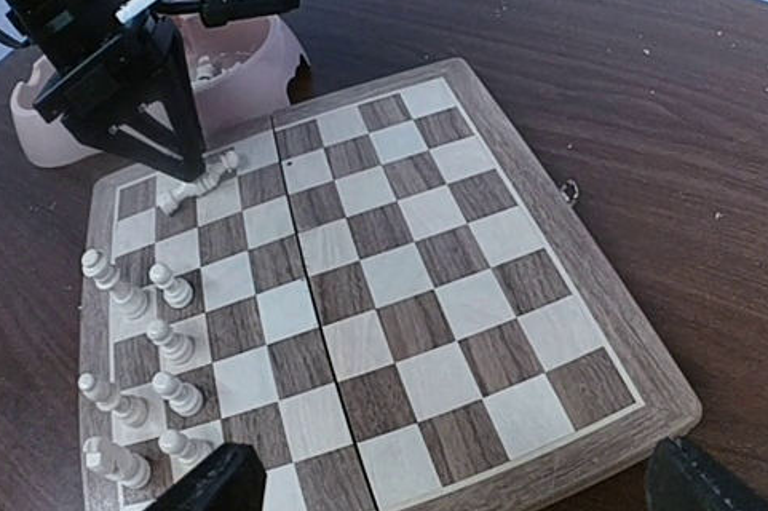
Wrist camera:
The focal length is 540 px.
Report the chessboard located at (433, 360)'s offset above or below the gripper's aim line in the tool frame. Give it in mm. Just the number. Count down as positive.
78

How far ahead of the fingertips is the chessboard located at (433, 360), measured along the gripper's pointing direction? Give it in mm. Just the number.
122

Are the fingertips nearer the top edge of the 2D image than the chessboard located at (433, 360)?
no

